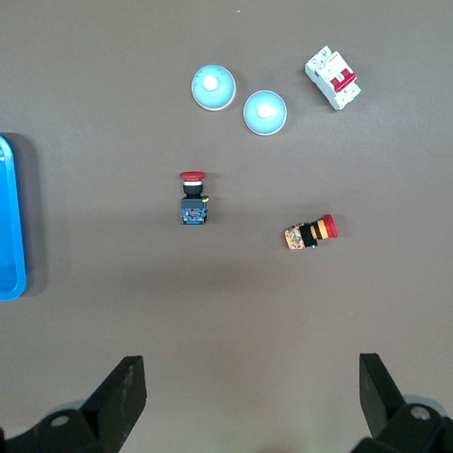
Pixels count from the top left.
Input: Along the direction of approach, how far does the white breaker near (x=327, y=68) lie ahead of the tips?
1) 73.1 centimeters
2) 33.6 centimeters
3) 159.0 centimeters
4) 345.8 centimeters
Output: 2
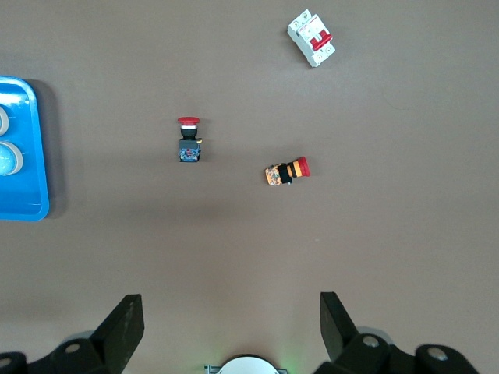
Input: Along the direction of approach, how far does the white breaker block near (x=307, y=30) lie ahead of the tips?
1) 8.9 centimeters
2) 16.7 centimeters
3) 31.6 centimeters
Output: 3
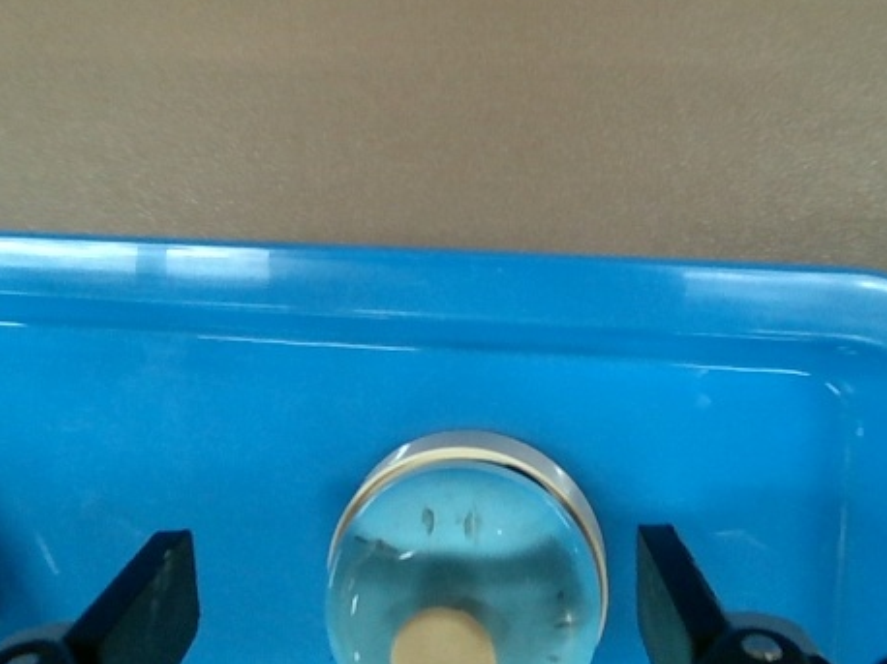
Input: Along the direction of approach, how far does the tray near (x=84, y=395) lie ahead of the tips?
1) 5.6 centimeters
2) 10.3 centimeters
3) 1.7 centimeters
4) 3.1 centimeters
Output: 4
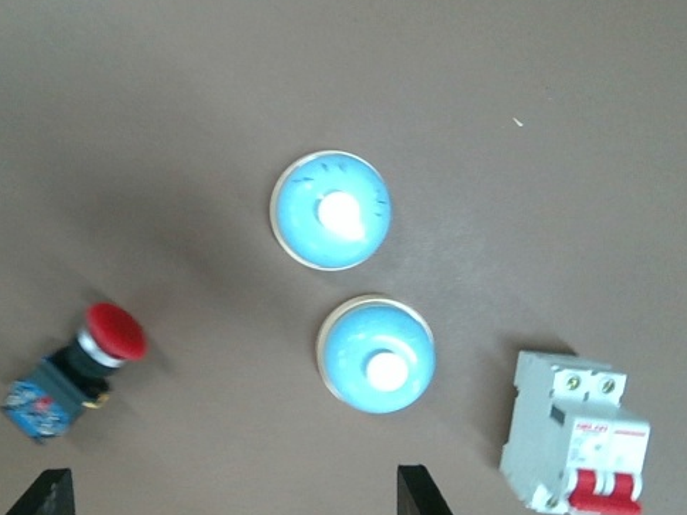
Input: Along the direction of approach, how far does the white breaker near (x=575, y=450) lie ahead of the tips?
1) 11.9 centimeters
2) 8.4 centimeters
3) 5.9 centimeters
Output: 2
